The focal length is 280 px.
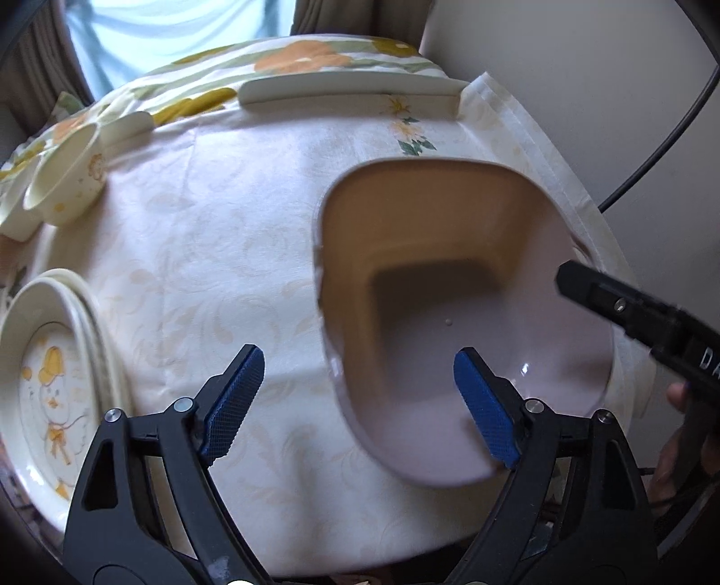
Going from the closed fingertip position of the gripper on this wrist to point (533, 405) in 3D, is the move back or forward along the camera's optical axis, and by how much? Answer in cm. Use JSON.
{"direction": "back", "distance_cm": 6.4}

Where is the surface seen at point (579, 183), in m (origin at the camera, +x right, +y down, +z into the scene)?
(0.173, -0.073, 0.160)

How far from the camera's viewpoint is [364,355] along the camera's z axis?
0.143 meters

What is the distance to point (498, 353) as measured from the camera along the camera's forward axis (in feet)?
0.503

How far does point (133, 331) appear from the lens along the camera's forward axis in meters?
0.131

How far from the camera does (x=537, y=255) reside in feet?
0.484

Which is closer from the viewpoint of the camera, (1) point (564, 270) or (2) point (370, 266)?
(1) point (564, 270)

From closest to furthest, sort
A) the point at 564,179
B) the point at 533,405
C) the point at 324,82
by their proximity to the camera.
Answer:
the point at 533,405
the point at 564,179
the point at 324,82

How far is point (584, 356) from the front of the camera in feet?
0.357

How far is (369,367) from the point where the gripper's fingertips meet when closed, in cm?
1.7

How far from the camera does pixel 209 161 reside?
199 millimetres

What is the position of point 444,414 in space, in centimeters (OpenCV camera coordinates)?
(4.5, 7.5, 13.3)

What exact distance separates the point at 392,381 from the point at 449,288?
0.068 m

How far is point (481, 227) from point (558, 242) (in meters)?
0.052

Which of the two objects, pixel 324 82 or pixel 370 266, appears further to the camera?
pixel 324 82

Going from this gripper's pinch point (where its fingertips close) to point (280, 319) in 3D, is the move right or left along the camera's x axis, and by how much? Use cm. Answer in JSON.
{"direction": "left", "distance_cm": 4.5}

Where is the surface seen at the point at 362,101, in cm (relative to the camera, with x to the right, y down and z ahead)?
(0.2, -18.3, 25.0)

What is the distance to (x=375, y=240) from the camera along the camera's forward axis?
0.160 metres

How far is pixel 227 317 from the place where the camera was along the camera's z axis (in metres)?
0.147

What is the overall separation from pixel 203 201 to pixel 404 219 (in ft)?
0.486

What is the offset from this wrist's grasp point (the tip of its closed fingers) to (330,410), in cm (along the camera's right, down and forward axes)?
(-1.6, 3.5, 0.1)

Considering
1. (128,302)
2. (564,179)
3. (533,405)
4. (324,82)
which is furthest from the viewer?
(324,82)

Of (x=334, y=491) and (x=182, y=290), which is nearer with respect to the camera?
(x=334, y=491)

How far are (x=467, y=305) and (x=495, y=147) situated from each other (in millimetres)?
177

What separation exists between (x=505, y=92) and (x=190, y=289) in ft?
1.053

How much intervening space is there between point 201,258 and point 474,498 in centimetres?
22.5

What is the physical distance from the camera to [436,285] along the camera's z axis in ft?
0.552
